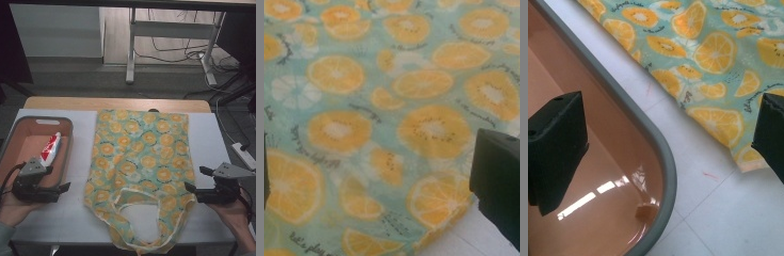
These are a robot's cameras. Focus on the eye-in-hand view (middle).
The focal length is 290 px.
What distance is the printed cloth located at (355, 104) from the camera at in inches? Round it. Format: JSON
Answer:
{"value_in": 9}
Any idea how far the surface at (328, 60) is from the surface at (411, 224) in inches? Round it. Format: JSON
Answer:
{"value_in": 7}
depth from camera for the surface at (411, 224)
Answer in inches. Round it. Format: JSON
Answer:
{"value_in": 6}
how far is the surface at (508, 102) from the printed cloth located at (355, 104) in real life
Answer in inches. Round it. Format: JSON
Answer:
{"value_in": 5}
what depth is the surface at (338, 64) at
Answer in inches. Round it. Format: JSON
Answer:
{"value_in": 10}
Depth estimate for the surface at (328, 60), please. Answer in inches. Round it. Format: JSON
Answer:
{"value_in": 10}
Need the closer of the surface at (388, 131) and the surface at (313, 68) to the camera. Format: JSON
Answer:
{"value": "surface at (388, 131)"}
